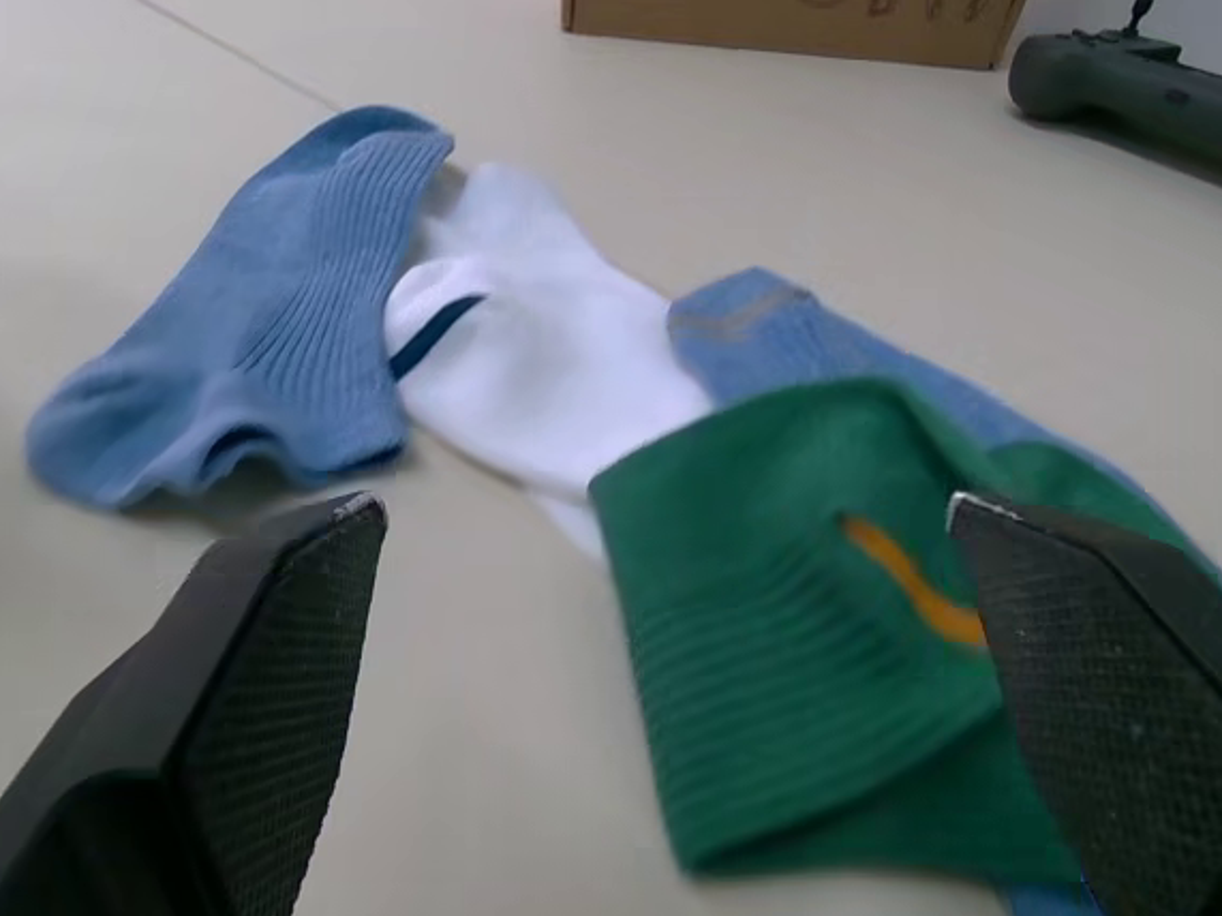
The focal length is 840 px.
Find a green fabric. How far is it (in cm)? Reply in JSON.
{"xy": [827, 735], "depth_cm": 14.1}
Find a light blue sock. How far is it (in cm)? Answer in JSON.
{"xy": [255, 360], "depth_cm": 21.5}
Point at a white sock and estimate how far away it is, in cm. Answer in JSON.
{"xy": [555, 377], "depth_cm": 22.6}
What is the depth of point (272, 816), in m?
0.068
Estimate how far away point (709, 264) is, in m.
0.292
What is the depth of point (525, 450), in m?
0.208
